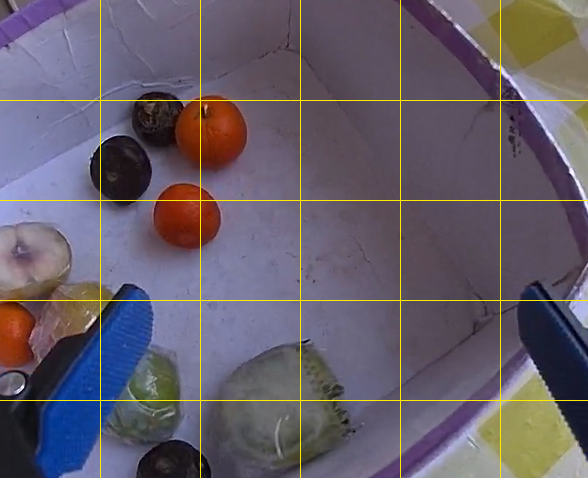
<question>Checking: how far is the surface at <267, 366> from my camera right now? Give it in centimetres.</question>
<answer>~21.5 centimeters</answer>
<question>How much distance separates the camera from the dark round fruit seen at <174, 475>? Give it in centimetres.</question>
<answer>~19.9 centimeters</answer>
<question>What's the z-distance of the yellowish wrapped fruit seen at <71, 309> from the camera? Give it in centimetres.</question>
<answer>~20.9 centimeters</answer>
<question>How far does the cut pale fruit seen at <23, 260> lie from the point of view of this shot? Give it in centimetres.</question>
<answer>~23.2 centimeters</answer>
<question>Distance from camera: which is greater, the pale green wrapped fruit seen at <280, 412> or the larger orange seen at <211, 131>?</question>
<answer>The larger orange</answer>
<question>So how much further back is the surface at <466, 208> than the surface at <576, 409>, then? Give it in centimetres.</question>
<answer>~15.3 centimeters</answer>
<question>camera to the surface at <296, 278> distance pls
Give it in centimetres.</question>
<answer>~25.9 centimeters</answer>
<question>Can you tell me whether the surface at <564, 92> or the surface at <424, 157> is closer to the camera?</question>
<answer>The surface at <424, 157></answer>
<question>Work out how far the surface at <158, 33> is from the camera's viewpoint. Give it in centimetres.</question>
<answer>~24.6 centimeters</answer>
